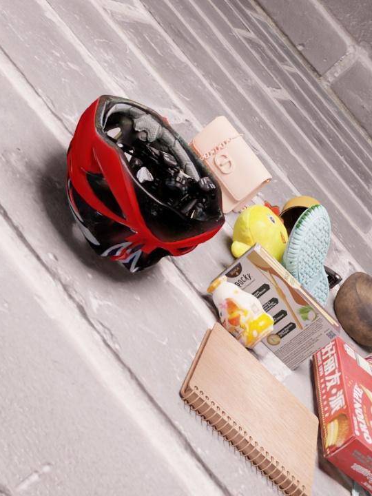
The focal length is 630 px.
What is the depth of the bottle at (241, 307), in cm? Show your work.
Edges: (211, 283), (265, 336)
Actual size ≈ 11.1 cm
Apparent size = √((265 − 211)² + (336 − 283)²) = 76 px
Depth = focal length × actual size / apparent size = 630 × 11.1 / 76 = 92.0 cm
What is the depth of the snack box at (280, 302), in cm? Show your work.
Edges: (231, 264), (317, 350)
Actual size ≈ 18.6 cm
Apparent size = √((317 − 231)² + (350 − 264)²) = 122 px
Depth = focal length × actual size / apparent size = 630 × 18.6 / 122 = 96.0 cm
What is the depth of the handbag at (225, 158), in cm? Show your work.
Edges: (200, 130), (250, 201)
Actual size ≈ 16.9 cm
Apparent size = √((250 − 200)² + (201 − 130)²) = 87 px
Depth = focal length × actual size / apparent size = 630 × 16.9 / 87 = 122.4 cm
